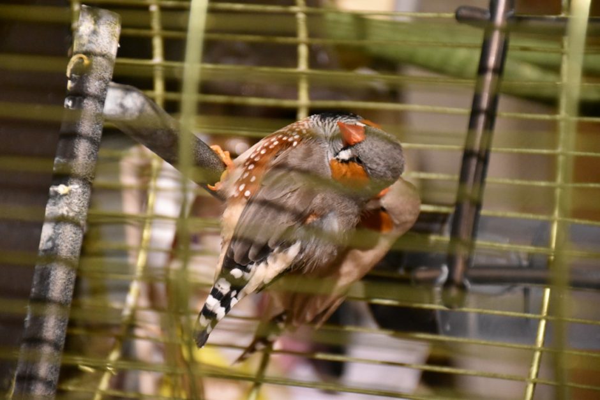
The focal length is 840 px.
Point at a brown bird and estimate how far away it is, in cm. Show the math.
Location: (309, 216)
Edges: (196, 342), (385, 134)
Span in pixels = √((385 - 196)² + (342 - 134)²) = 281 px
Physical span ≈ 9.0 cm
Distance = focal length × physical span / span in pixels = 840 × 9.0 / 281 = 26.9 cm
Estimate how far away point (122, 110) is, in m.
0.238
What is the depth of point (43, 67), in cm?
32.4
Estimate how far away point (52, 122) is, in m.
0.331
